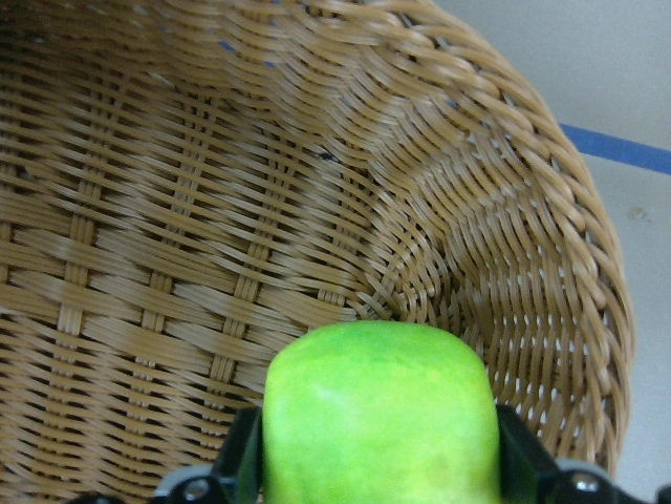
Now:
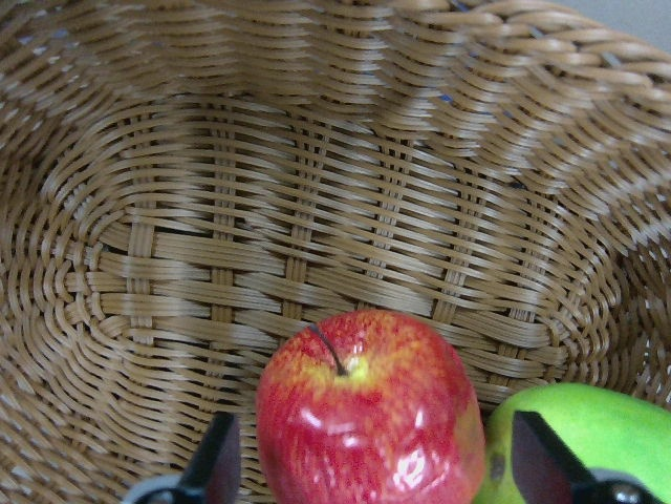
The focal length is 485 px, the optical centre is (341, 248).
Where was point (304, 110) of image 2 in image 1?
[99, 58]
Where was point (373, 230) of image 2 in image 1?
[172, 193]
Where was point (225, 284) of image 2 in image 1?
[3, 239]
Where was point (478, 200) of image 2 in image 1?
[287, 169]
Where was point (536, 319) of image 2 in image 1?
[346, 303]
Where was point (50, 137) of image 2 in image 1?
out of view
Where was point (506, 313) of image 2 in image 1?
[315, 294]
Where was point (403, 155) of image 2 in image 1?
[206, 115]
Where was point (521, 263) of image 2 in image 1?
[332, 240]
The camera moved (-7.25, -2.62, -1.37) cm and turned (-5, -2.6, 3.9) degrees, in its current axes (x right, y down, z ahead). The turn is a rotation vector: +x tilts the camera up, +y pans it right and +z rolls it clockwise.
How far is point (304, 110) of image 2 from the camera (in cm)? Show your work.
In image 1: (99, 58)
Lens distortion: small
Without the rotation = (99, 58) rotated by (5, 2.6, -3.9) degrees = (104, 29)
Disparity in x = 104 − 304 = -200 px
Pixels from centre = 104 − 341 = -237 px
Depth = (focal length × move right − pixels from centre × move ahead) / disparity = (485 × (-7.25) − (-237) × (-1.37)) / (-200) = (-3516.25 − 324.69) / (-200) = -3840.94 / (-200) = 19.2 cm
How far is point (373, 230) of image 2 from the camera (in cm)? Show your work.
In image 1: (172, 193)
Lens distortion: small
Without the rotation = (172, 193) rotated by (5, 2.6, -3.9) degrees = (190, 162)
Disparity in x = 190 − 373 = -183 px
Pixels from centre = 190 − 341 = -151 px
Depth = (focal length × move right − pixels from centre × move ahead) / disparity = (485 × (-7.25) − (-151) × (-1.37)) / (-183) = (-3516.25 − 206.87) / (-183) = -3723.12 / (-183) = 20.3 cm
